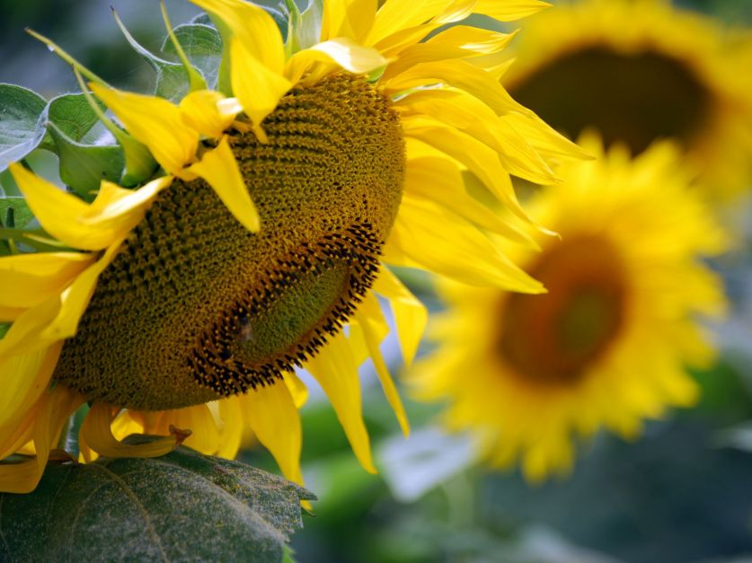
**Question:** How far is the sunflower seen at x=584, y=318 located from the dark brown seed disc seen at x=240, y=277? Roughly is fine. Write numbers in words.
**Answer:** Twenty-eight inches.

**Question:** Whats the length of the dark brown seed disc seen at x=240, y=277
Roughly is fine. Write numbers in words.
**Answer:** Seven inches.

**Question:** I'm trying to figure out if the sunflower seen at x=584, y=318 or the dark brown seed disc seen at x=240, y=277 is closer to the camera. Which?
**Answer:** The dark brown seed disc.

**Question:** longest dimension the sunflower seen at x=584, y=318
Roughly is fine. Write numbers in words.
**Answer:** Eleven inches.

